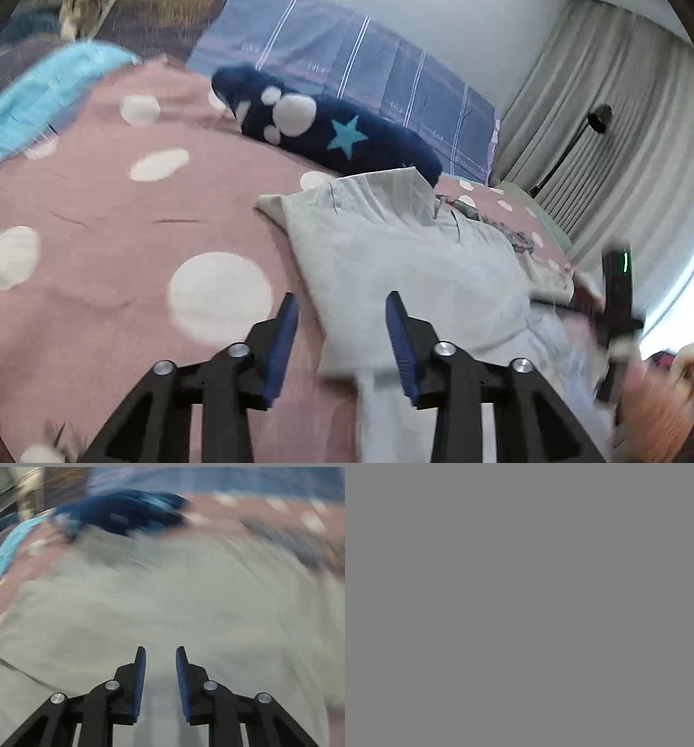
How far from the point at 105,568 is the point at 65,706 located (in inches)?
8.74

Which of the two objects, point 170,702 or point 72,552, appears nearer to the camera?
point 170,702

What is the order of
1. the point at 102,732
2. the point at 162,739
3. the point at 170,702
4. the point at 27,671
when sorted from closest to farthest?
the point at 102,732 < the point at 162,739 < the point at 170,702 < the point at 27,671

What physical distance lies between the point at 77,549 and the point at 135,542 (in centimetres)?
11.3

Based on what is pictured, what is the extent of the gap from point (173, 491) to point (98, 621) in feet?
2.369

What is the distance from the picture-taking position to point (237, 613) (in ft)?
0.575

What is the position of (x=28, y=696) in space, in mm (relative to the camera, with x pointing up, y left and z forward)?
(-103, 162, 137)

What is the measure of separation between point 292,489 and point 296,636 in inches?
32.11

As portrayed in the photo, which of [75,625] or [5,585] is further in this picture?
[5,585]

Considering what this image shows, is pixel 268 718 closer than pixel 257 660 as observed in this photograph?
Yes

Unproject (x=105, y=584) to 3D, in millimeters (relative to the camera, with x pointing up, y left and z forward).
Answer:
(30, 89, 228)

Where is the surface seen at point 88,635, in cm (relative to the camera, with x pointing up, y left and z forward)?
(-3.3, 9.4, 18.5)

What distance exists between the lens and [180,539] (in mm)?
279

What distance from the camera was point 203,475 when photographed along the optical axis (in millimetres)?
624

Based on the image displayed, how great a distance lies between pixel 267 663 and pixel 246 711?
87 mm

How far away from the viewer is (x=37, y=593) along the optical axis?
25.8cm

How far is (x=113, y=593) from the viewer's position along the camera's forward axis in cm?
21.7

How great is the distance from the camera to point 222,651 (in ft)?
0.504

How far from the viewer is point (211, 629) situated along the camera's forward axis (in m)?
0.170

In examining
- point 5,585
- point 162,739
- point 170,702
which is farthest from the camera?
point 5,585

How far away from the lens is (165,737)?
114 mm

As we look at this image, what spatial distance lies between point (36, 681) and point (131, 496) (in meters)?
0.296

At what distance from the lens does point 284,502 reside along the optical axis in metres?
0.495
